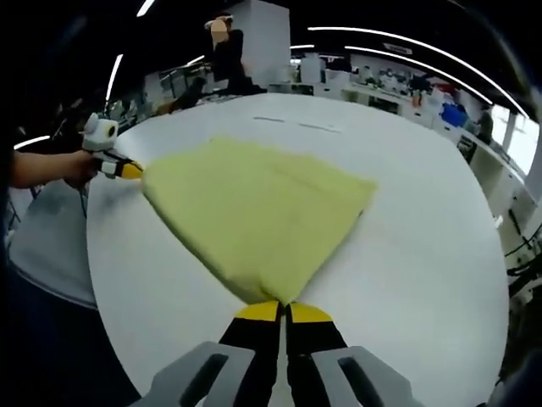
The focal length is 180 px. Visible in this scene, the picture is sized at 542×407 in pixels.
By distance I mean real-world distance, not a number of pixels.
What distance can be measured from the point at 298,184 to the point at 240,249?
10.4 cm

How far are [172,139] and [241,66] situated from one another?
1498 millimetres

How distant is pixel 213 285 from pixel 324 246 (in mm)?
105

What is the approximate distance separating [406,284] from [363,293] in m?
0.05

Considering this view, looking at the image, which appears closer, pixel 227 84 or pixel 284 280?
pixel 284 280

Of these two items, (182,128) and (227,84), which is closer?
(182,128)

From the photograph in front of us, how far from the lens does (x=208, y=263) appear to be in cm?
15.6

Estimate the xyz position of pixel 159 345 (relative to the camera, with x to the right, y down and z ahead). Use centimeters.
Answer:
(-10.8, 11.3, 10.2)

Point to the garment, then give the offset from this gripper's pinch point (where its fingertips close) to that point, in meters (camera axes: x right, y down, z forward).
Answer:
(263, 212), offset (-0.028, -0.062, 0.056)

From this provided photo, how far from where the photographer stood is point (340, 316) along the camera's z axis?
12.1 cm

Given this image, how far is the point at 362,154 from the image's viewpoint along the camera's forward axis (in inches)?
11.50

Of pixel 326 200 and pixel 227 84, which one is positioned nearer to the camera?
pixel 326 200

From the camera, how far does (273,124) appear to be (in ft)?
1.46

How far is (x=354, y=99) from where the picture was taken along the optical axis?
6.891ft

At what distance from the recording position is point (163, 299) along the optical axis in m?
0.13

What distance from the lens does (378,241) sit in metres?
0.16

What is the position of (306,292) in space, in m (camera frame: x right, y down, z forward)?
(0.021, 0.060, 0.136)

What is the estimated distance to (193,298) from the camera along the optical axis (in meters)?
0.14
